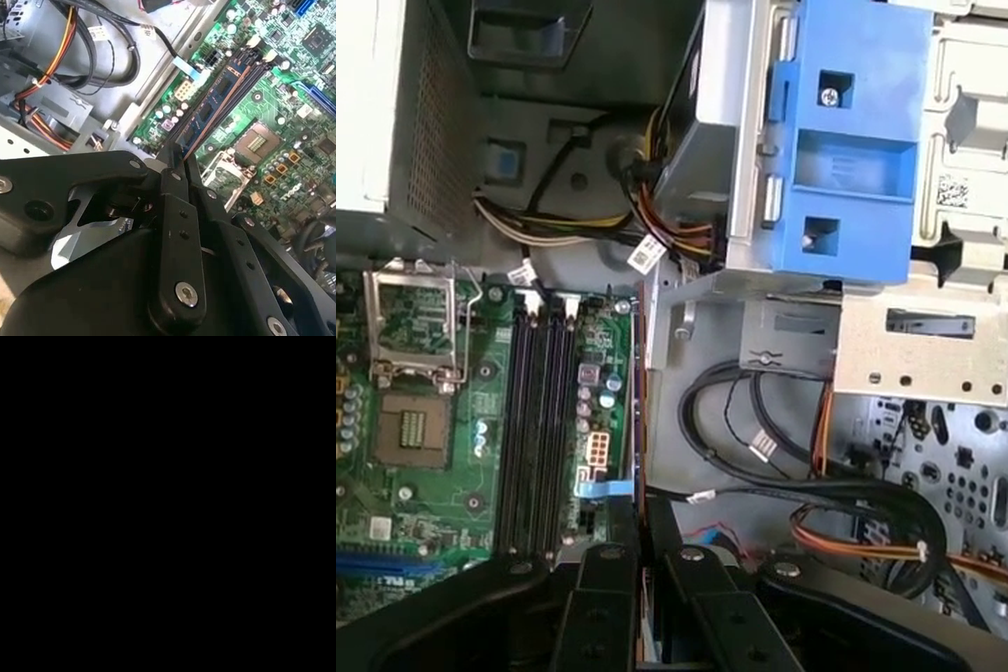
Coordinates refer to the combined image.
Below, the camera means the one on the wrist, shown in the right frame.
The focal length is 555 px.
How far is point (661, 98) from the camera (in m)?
0.30
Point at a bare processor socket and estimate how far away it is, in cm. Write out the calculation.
Location: (415, 419)
Endpoints: (378, 429), (448, 433)
Size in pixels = sqrt((448 - 378)^2 + (433 - 429)^2) = 70 px
Physical size ≈ 3.9 cm
Distance = focal length * physical size / size in pixels = 555 * 3.9 / 70 = 30.9 cm
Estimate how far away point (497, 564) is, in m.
0.11
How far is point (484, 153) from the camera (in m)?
0.31
